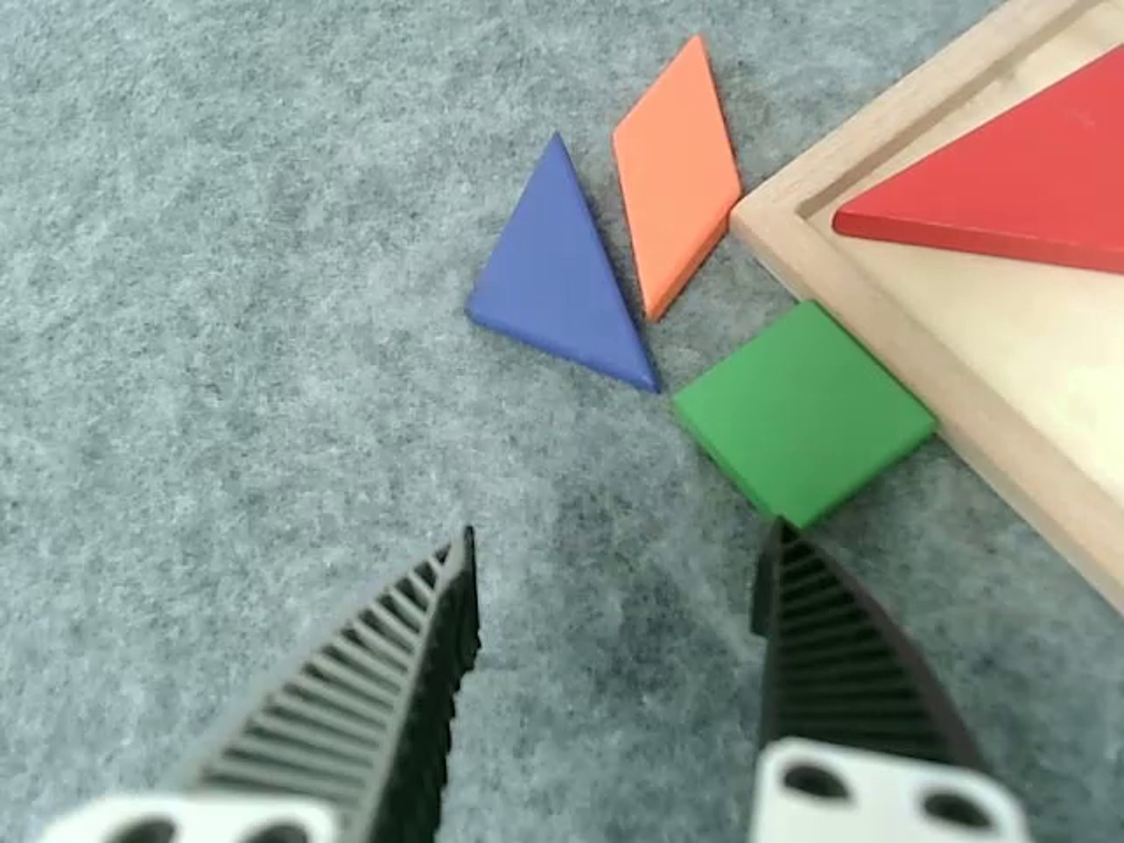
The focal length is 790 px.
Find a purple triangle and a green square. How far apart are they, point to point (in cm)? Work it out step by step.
Purple triangle: pixel (562, 274), depth ≈ 17.3 cm
Green square: pixel (806, 413), depth ≈ 15.3 cm
Difference across the image ≈ 5.6 cm
Depth difference = 17.3 - 15.3 = 2.0 cm
Distance = √(difference across the image² + depth difference²) = √(5.6² + 2.0²) = 5.9 cm
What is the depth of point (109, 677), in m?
0.172
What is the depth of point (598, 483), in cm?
16.6
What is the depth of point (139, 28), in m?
0.238
